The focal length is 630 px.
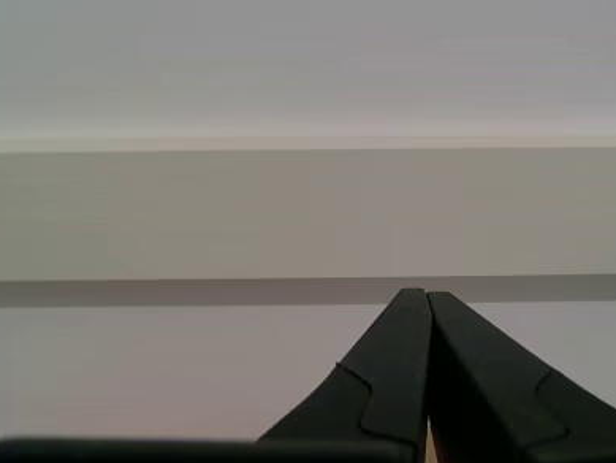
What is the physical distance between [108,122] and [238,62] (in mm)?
105

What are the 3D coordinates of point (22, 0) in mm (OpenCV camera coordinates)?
(-189, -154, 424)

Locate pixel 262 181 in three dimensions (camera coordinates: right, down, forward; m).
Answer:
(-0.031, -0.035, 0.443)

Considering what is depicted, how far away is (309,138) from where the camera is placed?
440 millimetres

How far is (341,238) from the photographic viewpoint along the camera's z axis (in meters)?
0.46

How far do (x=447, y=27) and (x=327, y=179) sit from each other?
13.1cm

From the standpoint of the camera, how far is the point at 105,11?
0.42m

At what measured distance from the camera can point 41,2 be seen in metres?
0.42

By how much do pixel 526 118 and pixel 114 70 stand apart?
28.8 centimetres

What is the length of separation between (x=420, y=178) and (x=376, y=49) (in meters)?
0.09

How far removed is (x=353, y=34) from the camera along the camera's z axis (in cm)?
41.2

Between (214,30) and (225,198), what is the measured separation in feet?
0.38

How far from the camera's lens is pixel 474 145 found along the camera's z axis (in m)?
0.42

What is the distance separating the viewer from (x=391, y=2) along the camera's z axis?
0.40m

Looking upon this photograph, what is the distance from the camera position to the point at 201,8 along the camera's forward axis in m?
0.41

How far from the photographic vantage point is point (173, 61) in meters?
0.43

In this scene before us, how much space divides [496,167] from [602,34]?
4.43 inches

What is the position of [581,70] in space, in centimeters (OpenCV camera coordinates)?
(18.7, -11.0, 40.7)
